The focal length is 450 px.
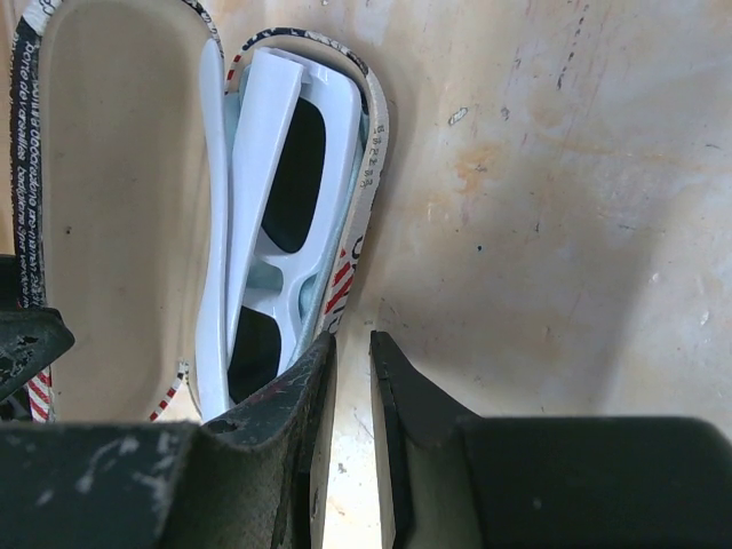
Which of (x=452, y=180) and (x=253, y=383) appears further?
(x=253, y=383)

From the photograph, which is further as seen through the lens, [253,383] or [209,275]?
[253,383]

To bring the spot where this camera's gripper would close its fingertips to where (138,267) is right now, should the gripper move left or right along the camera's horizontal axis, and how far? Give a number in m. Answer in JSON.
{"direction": "left", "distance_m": 0.073}

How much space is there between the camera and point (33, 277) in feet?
0.399

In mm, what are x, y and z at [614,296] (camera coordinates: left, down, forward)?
(-61, 5, 108)

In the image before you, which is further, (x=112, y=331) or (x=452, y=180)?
(x=112, y=331)

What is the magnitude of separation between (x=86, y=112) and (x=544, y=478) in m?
0.134

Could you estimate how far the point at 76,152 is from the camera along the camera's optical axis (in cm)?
11.8

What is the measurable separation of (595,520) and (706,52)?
101mm

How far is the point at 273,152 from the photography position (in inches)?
4.69

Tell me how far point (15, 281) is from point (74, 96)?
5.5 cm

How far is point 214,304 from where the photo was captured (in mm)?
140

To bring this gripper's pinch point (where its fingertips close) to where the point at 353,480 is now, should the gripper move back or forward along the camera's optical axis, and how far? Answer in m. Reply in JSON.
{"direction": "forward", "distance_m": 0.026}

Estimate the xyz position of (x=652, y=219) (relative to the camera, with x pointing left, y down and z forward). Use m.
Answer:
(-0.065, -0.013, 0.100)

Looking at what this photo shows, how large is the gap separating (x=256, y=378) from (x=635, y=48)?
5.72 inches

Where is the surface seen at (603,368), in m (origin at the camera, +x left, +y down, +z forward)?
(-0.060, 0.023, 0.113)

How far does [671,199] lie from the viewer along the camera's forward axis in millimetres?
98

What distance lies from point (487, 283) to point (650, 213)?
0.141 ft

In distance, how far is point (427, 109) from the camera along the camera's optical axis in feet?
0.417

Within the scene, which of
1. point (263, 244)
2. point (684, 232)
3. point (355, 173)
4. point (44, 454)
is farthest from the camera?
point (263, 244)

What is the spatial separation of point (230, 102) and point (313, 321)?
0.070 meters

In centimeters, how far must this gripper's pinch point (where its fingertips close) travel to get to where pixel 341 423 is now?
4.3

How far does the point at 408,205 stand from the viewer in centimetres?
13.7

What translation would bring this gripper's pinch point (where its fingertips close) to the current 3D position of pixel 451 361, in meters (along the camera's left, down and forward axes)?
(-0.030, 0.006, -0.010)

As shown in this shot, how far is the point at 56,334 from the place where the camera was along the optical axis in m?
0.114

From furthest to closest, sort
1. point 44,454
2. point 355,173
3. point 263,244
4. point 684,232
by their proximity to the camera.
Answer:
1. point 263,244
2. point 355,173
3. point 684,232
4. point 44,454

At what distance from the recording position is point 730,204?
92 millimetres
